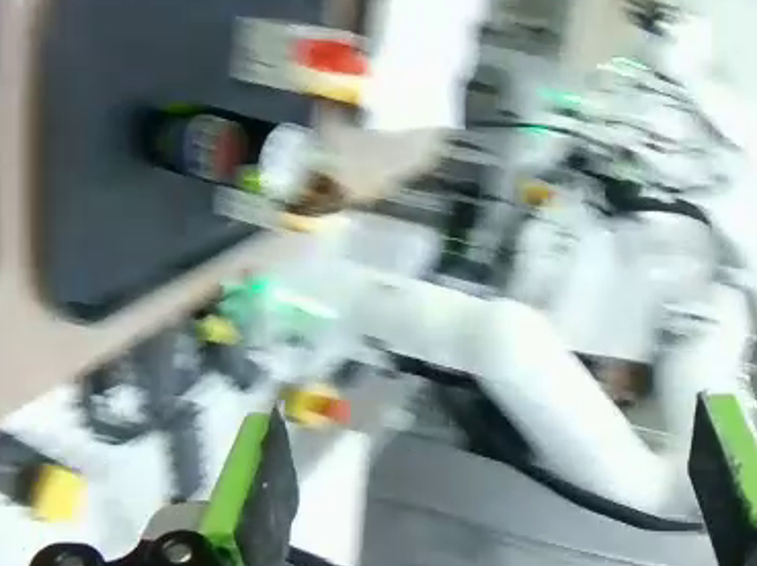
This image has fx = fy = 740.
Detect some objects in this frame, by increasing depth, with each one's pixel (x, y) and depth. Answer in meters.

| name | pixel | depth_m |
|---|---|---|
| yellow emergency stop button | [319, 405] | 1.151 |
| yellow emergency stop button | [534, 193] | 2.717 |

